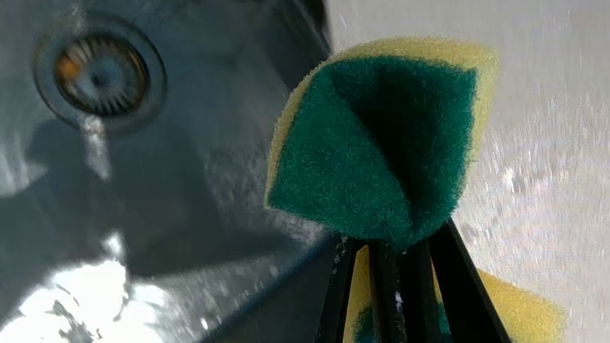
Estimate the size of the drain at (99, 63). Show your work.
Real size ≈ 11.9 cm
Opposite edges: (97, 130), (102, 14)
Size in pixels = √((102 − 97)² + (130 − 14)²) = 116 px
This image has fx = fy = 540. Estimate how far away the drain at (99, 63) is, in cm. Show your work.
Depth = focal length × real size ÷ size in pixels = 540 × 11.9 ÷ 116 = 55.4 cm
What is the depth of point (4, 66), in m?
0.48
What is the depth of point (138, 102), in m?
0.54
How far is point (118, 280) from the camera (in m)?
0.50
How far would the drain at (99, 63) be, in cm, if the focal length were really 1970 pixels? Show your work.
Depth = focal length × real size ÷ size in pixels = 1970 × 11.9 ÷ 116 = 202.1 cm
